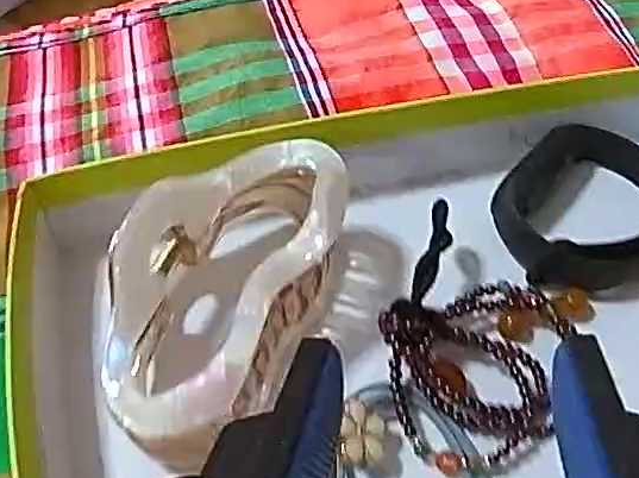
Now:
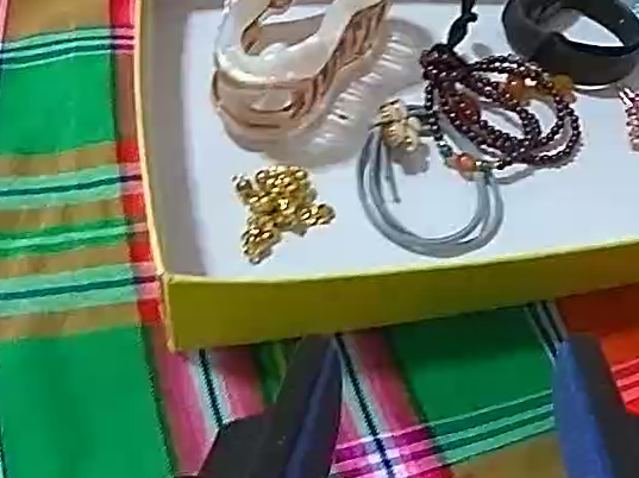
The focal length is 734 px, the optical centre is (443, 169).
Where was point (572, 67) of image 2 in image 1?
[585, 274]
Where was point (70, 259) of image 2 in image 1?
out of view
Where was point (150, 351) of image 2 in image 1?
out of view
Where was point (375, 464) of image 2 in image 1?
out of view
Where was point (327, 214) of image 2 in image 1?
out of view
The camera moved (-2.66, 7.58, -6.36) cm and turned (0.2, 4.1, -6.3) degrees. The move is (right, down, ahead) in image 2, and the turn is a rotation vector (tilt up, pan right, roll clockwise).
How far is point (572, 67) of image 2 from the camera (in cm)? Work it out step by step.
Same point in image 1: (585, 274)
Lens distortion: small
Without the rotation = (585, 274) rotated by (-0.2, -4.1, 6.3) degrees = (519, 287)
Parallax in y = 287 - 67 = 220 px
Pixels from centre = 287 - 169 = 118 px
Depth = (focal length · move down - pixels from centre · move ahead) / parallax = (734 · 7.58 - 118 · (-6.36)) / 220 = (5563.72 - (-750.48)) / 220 = 6314.2 / 220 = 28.7 cm
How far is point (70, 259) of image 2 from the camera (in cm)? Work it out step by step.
Same point in image 1: out of view, so can't triangulate
Depth by eye ≈ 18.5 cm
